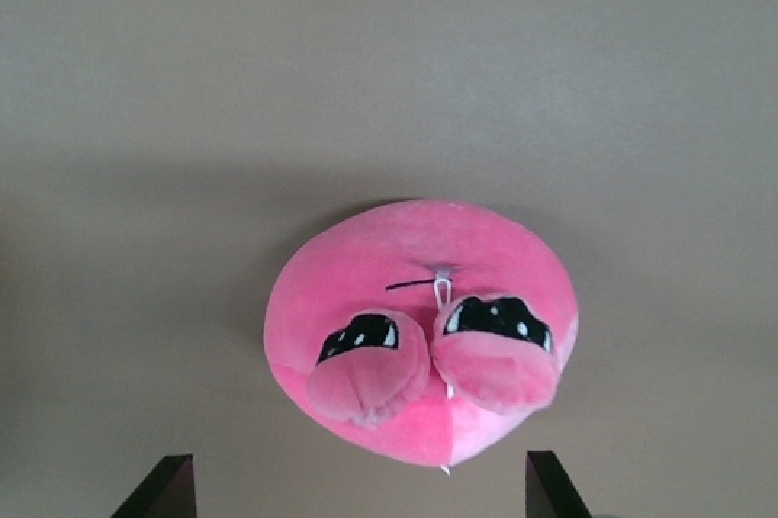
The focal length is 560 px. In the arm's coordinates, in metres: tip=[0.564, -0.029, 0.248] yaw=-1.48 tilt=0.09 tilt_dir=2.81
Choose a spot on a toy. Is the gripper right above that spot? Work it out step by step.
Toy: at (420, 327)
Spot straight below the gripper: (375, 379)
Error right in the image ≈ 0.018 m
Error up in the image ≈ 0.011 m
Image right, in the arm's axes = (cos(yaw), sin(yaw)) = (cos(-1.48), sin(-1.48)) = (0.091, -0.996)
Image up, in the arm's axes = (-sin(yaw), cos(yaw)) = (0.996, 0.091)
Move = error right · image right + error up · image up = 0.018 · (0.091, -0.996) + 0.011 · (0.996, 0.091) = (0.013, -0.017) m
Target = tip + move = (0.564, -0.029) + (0.013, -0.017) = (0.577, -0.046) m
Length of the move = √(0.013² + (-0.017)²) = 0.021 m
Lined up (within 0.02 m)? 0.021 ≥ 0.02, so no
